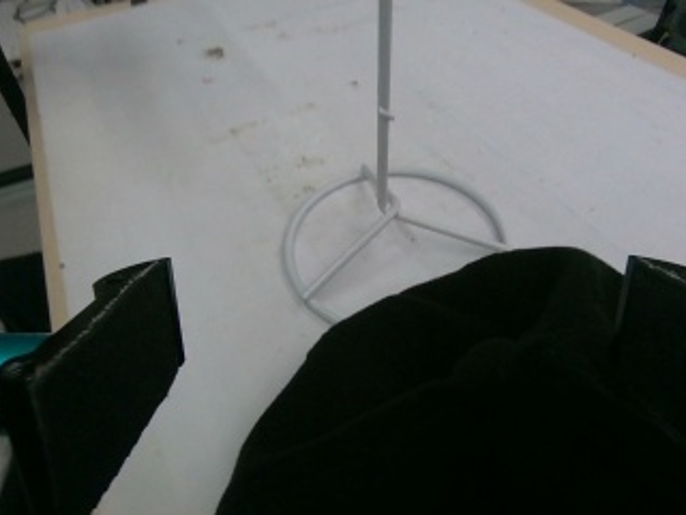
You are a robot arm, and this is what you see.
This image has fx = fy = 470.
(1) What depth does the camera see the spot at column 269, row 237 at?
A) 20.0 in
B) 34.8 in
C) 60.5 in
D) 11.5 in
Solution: D
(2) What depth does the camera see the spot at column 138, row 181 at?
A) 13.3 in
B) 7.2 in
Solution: A
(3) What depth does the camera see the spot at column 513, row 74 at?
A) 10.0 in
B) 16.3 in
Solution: B
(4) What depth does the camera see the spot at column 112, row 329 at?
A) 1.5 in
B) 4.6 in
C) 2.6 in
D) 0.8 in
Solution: C
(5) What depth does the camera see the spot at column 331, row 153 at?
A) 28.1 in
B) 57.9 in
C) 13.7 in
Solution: C
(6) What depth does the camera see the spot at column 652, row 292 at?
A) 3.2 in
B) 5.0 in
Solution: A
